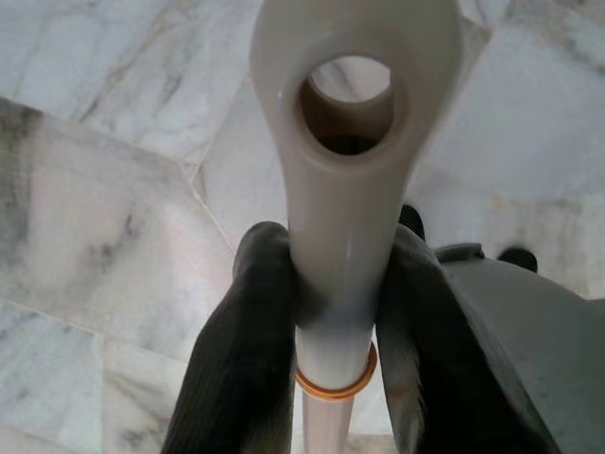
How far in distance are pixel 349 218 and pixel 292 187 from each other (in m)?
0.012

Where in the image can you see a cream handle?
(344, 141)

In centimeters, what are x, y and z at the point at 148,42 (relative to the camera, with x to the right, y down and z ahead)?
(-25.0, -29.3, 61.2)

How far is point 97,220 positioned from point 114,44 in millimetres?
284

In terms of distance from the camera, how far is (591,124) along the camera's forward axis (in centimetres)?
62.1

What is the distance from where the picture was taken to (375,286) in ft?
0.272

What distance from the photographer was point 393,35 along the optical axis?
7.3 cm

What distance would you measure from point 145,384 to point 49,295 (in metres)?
0.223

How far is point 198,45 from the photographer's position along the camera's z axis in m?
0.611

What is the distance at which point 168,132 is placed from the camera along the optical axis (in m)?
0.622

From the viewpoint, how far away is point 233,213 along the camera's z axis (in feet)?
2.073

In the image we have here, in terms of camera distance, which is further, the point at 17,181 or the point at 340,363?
the point at 17,181

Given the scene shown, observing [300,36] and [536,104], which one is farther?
[536,104]

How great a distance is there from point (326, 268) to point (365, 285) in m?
0.011

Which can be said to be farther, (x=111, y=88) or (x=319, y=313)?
(x=111, y=88)

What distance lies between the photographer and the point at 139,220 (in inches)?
25.16

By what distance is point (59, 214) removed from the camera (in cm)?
64.1

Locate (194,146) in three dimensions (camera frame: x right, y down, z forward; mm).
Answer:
(-180, -130, 623)
